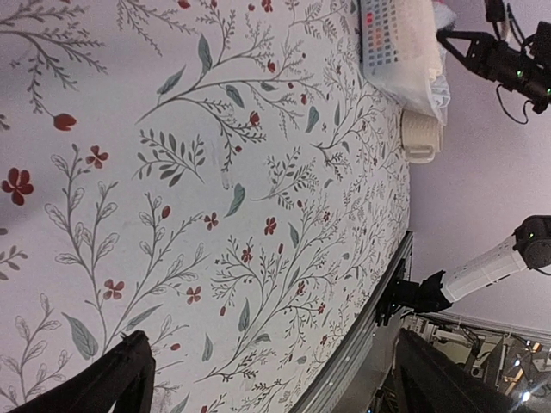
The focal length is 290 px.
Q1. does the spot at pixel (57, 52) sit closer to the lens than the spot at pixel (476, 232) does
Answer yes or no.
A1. yes

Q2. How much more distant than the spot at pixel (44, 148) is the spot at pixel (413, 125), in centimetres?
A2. 44.9 cm

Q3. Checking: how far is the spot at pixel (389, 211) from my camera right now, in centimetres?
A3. 56.1 cm

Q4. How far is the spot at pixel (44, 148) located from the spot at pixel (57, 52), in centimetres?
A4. 5.0 cm

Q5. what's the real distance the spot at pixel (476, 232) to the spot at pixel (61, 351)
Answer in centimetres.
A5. 86.4 cm

